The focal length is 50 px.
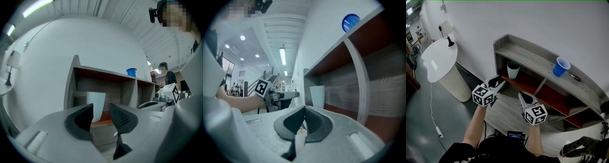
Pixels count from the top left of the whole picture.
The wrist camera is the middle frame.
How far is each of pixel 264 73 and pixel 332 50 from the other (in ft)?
16.683

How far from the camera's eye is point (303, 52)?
0.895 meters

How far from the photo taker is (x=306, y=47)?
0.674 metres

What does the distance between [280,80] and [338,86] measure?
431.1 cm

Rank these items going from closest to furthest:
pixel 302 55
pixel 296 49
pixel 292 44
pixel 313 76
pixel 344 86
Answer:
pixel 344 86
pixel 313 76
pixel 302 55
pixel 292 44
pixel 296 49

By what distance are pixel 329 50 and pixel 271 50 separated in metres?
2.563

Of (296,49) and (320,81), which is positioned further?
(296,49)

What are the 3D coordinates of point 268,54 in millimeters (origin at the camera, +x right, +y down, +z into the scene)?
(-1607, -1197, 1669)

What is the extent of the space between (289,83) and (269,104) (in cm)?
396.9

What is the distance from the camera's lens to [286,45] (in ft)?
5.315

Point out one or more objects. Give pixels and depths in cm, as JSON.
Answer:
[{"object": "cup", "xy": [317, 96], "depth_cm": 22.1}]

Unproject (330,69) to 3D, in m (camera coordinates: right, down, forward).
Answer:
(0.129, -0.062, 0.223)

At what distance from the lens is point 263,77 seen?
11.092 ft

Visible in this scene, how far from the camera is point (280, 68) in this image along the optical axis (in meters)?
3.473

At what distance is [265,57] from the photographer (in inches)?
100.50

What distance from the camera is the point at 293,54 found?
2159mm

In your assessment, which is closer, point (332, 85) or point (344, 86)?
point (344, 86)

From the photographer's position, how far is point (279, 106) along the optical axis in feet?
0.616
